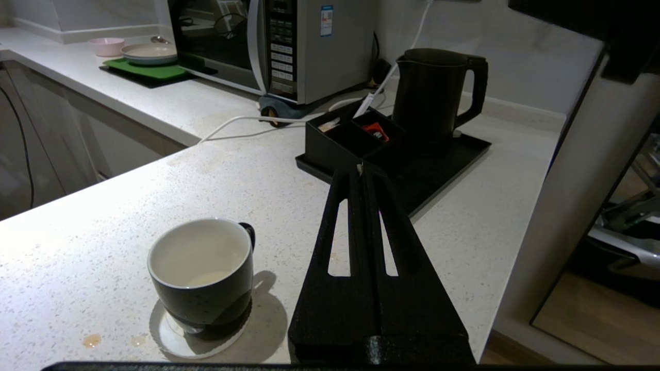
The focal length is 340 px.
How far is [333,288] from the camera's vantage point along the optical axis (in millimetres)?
78

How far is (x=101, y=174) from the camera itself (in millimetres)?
1279

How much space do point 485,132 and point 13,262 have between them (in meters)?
0.87

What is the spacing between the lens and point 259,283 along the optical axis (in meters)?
0.40

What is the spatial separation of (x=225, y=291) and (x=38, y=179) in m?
1.64

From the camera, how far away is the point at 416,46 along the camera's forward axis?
35.96 inches

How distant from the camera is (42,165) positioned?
142.1 centimetres

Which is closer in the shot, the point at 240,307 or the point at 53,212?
the point at 240,307

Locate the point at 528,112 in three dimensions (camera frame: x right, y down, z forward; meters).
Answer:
(0.490, -0.198, 0.833)

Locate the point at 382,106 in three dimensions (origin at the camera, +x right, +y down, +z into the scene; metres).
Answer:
(0.133, -0.224, 0.879)

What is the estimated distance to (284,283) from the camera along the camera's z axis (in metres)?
0.40

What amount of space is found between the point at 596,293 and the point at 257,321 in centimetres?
154.7

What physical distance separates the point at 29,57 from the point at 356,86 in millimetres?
1135

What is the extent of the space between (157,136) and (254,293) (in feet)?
2.12

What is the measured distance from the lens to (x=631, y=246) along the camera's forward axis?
131.7cm

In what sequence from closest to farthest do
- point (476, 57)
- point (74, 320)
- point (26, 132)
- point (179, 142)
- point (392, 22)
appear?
1. point (74, 320)
2. point (476, 57)
3. point (179, 142)
4. point (392, 22)
5. point (26, 132)

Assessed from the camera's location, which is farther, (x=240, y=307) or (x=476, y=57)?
(x=476, y=57)

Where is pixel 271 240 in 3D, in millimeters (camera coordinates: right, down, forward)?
(-83, 66, 460)

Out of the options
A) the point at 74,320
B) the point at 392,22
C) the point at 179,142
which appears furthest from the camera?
the point at 392,22

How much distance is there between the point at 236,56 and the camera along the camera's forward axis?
2.758ft

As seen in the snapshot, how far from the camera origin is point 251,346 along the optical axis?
336mm

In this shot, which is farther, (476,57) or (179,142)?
(179,142)

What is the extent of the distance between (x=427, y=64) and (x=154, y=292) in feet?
1.78
